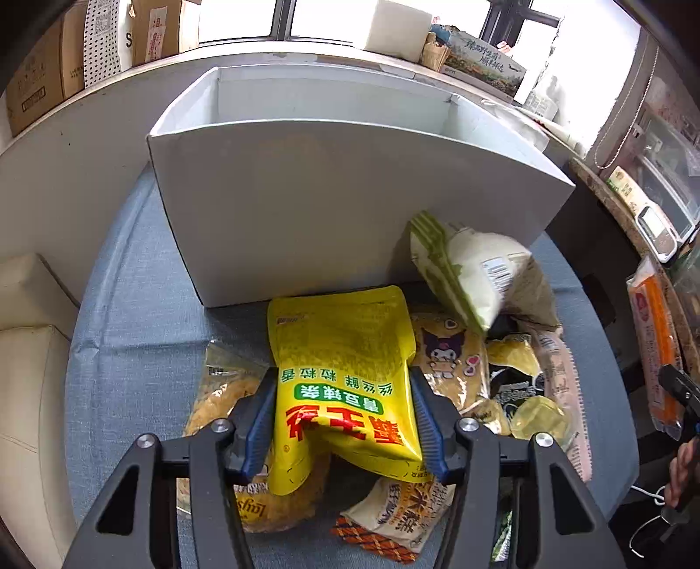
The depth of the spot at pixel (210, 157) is 8.2 centimeters.
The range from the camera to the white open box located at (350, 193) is 11.7 centimeters.
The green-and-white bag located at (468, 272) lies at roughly 11.7 centimeters from the camera.
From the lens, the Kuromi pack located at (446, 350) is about 13.1 centimeters away.
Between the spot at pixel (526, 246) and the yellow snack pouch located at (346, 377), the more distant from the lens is the spot at pixel (526, 246).
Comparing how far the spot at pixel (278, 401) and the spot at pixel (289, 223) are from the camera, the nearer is the spot at pixel (278, 401).
